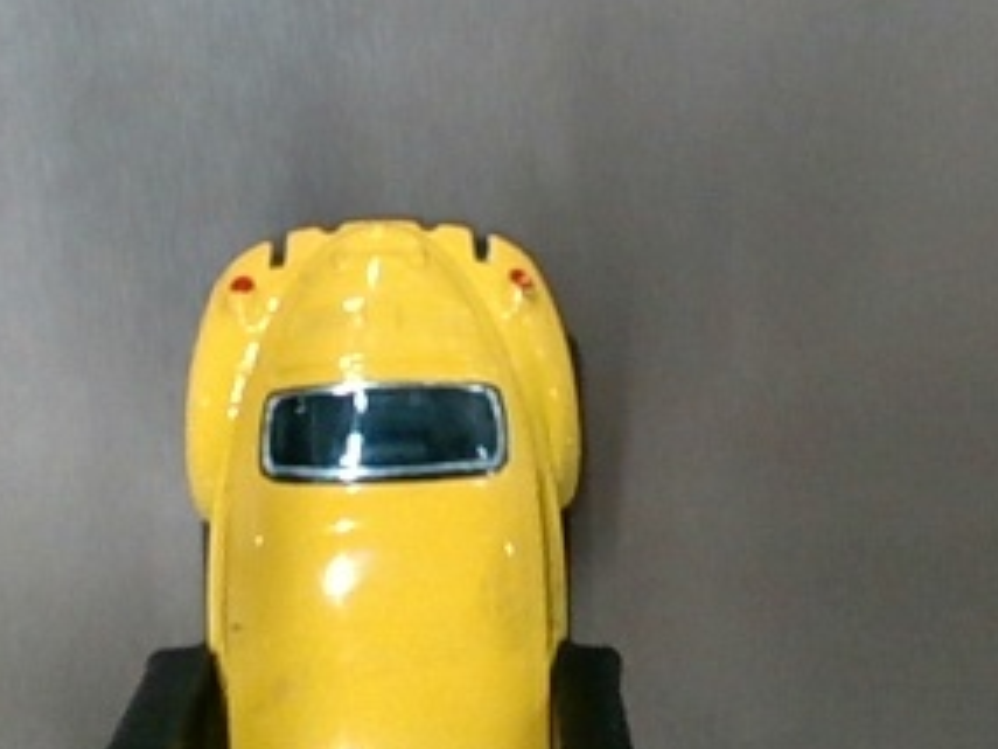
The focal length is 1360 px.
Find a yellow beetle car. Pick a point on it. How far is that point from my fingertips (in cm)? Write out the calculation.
Where the fingertips would meet: pixel (384, 712), depth ≈ 16.4 cm
Yellow beetle car: pixel (383, 432), depth ≈ 14.4 cm
Ahead = object depth − fingertip depth = 14.4 − 16.4 = -2.0 cm
Right of the fingertips ≈ 0.1 cm
Down from the fingertips ≈ -3.7 cm
Distance = √(ahead² + right² + down²) = √((-2.0)² + 0.1² + (-3.7)²) = 4.2 cm
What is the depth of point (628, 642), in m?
0.18
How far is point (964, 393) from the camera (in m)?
0.18
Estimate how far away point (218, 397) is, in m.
0.15
